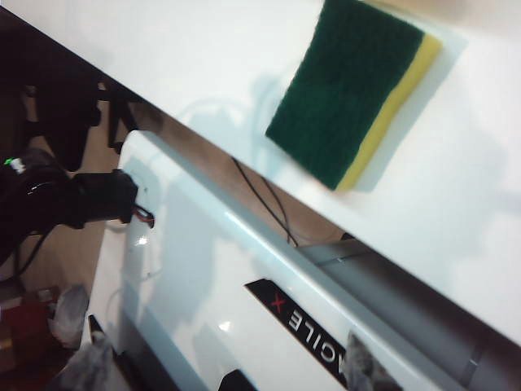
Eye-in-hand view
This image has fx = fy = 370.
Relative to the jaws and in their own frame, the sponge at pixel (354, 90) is 5.9 cm right, 1.8 cm up and 16.2 cm forward.
